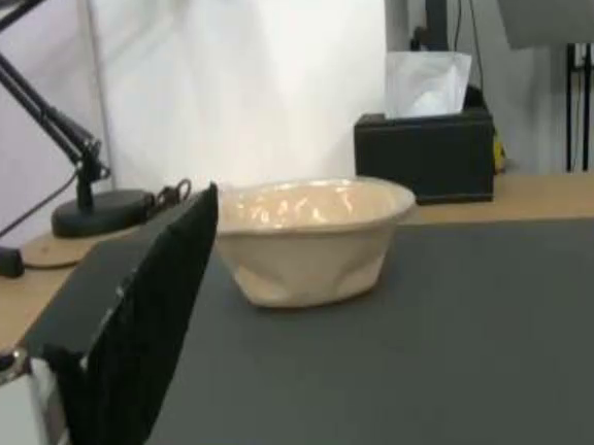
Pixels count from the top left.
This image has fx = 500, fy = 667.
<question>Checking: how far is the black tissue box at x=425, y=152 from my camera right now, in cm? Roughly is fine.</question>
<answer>70cm.</answer>
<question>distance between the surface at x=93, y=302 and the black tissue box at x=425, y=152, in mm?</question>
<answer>647mm.</answer>
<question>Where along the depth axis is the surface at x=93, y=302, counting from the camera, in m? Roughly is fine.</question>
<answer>0.09m.</answer>
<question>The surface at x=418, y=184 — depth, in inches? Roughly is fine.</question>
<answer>28in.</answer>
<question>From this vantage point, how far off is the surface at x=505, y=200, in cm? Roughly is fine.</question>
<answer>68cm.</answer>
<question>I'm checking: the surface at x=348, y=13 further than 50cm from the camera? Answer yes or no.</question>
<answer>Yes.</answer>
